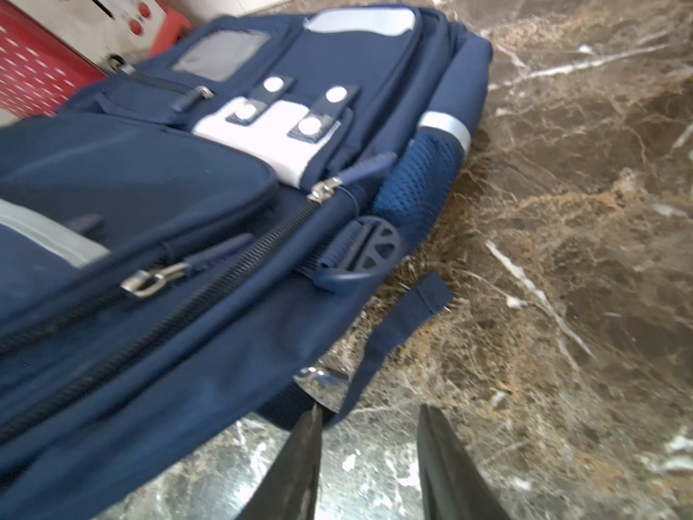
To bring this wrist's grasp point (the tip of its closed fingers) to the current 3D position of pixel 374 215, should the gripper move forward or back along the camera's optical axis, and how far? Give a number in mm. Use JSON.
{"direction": "forward", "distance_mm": 49}

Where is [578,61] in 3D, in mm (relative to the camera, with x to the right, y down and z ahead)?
(176, -139, 206)

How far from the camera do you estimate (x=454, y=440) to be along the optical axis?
75mm

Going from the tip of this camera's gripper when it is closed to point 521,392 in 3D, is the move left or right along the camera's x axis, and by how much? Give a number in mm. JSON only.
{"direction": "right", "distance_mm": 95}

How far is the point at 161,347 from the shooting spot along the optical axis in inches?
3.96

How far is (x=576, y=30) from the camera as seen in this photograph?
0.213m

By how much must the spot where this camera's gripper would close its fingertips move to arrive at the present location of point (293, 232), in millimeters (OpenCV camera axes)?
(-30, -61, 30)

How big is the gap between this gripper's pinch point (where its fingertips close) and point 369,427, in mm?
114

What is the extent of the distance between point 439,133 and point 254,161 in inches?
3.86

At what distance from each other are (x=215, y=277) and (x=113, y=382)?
41 mm

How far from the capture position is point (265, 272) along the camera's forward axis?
4.52 inches

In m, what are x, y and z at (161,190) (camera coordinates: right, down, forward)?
(-0.094, -0.033, 0.157)

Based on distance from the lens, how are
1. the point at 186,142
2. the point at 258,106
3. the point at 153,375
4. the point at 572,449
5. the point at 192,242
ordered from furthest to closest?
the point at 258,106, the point at 186,142, the point at 572,449, the point at 192,242, the point at 153,375

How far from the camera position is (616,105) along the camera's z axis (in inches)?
7.32

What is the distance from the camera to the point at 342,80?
0.194 m

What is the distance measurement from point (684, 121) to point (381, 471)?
0.282 meters

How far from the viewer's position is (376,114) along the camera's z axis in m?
0.171

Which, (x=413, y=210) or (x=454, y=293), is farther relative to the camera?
(x=454, y=293)

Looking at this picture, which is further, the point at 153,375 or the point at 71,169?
the point at 71,169

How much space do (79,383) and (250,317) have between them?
5.0 centimetres

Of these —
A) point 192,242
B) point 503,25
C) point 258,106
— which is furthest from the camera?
point 503,25

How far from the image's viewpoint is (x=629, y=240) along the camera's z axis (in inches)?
6.38

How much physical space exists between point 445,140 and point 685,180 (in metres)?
0.154

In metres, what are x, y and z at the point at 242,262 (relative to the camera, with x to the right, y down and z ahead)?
(-0.039, 0.001, 0.115)

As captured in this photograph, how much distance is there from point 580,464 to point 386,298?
13.9 centimetres

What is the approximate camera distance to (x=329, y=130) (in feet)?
0.558

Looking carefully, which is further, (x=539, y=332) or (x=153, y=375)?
(x=539, y=332)
